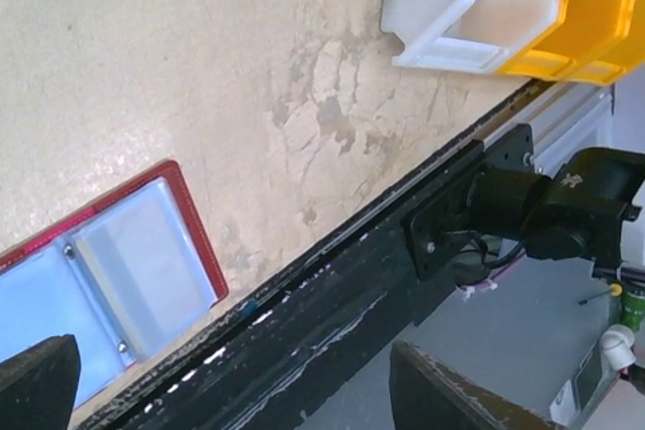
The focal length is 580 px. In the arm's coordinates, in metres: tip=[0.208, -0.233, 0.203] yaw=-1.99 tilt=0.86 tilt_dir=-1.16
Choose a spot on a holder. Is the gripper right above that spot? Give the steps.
Holder: at (152, 267)
Going straight down, the gripper lands at: (11, 227)
Offset right in the image ≈ 0.076 m
Offset up in the image ≈ -0.032 m
Image right, in the arm's axes = (cos(yaw), sin(yaw)) = (cos(-1.99), sin(-1.99)) = (-0.407, -0.913)
Image up, in the arm's axes = (-sin(yaw), cos(yaw)) = (0.913, -0.407)
Move = offset right · image right + offset up · image up = 0.076 · (-0.407, -0.913) + (-0.032) · (0.913, -0.407) = (-0.060, -0.056) m
Goal = tip + move = (0.208, -0.233) + (-0.060, -0.056) = (0.148, -0.289) m
Length of the move = √((-0.060)² + (-0.056)²) = 0.082 m
Lined up (within 0.02 m)? 0.082 ≥ 0.02, so no
